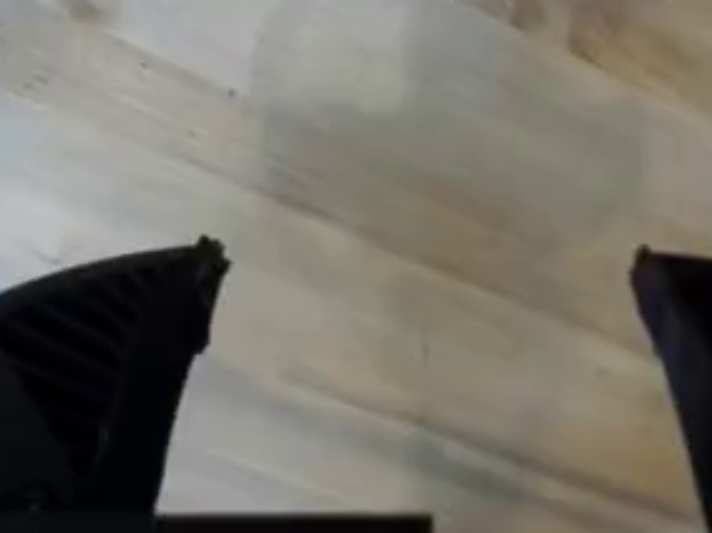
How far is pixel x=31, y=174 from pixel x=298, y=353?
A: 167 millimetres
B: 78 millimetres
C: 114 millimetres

A

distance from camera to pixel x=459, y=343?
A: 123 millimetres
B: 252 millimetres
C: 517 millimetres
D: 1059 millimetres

C

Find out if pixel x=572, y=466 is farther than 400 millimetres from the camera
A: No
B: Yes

B

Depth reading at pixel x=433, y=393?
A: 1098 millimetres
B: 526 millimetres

B

